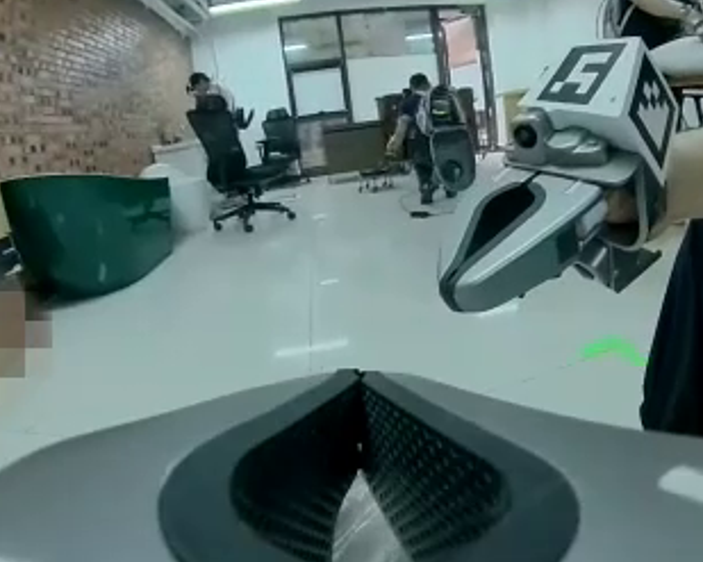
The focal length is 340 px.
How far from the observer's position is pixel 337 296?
1.380 m

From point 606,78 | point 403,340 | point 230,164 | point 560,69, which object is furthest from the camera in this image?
point 230,164

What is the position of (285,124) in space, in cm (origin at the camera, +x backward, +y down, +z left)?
(-454.2, -223.7, 96.5)

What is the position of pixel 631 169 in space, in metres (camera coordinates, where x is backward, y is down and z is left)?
(-0.153, -0.055, -0.157)

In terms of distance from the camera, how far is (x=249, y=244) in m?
2.205

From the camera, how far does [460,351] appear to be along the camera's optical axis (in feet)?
3.150

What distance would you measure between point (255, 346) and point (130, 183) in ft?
4.213

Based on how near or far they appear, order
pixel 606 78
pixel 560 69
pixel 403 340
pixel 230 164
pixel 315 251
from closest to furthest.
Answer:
pixel 606 78 < pixel 560 69 < pixel 403 340 < pixel 315 251 < pixel 230 164

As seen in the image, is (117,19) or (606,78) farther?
(117,19)

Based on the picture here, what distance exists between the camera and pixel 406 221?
2.219m

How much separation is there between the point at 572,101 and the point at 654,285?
4.226ft

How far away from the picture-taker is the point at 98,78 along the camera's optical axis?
210.1cm

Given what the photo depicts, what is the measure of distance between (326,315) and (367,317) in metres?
0.151

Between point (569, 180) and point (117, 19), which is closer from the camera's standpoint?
point (569, 180)

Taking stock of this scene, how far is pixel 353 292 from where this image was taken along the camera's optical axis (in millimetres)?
1396

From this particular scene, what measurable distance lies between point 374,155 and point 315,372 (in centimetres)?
367.1

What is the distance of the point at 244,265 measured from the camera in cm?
184.1

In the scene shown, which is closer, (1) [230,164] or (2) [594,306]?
(2) [594,306]

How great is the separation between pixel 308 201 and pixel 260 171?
816 millimetres

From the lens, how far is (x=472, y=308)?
6.75 inches

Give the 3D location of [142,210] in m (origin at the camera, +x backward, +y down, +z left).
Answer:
(-1.818, -0.377, 1.238)

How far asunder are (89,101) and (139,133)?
77.2 centimetres

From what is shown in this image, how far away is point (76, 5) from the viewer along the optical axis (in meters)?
1.643
